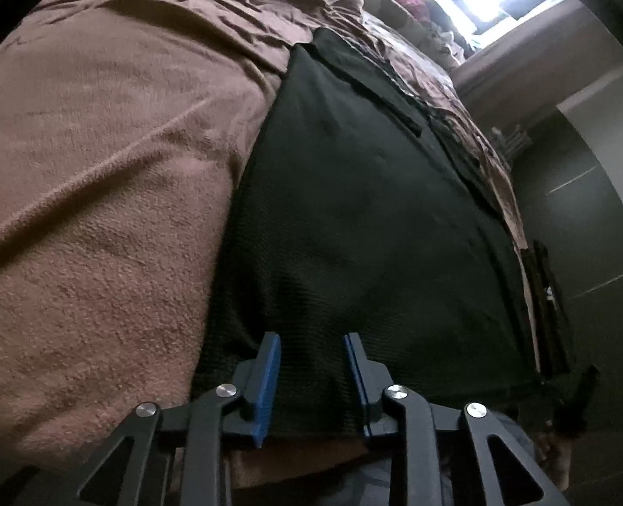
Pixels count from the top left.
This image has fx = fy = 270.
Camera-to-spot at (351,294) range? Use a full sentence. From where the picture was taken, the spot at (351,294) is about 6.1 in away.
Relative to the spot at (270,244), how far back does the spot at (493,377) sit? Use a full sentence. The spot at (493,377) is more remote from the camera than the spot at (270,244) by 3.3 in.
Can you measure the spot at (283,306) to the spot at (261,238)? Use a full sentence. The distance from the spot at (283,306) to the spot at (261,238) is 1.4 in.
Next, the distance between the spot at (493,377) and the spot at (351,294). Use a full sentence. Going straight from the spot at (493,377) to the spot at (351,294) covers 8.5 in.
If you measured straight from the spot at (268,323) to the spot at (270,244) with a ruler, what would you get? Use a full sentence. Taking depth into account, the spot at (268,323) and the spot at (270,244) are 1.6 in apart.
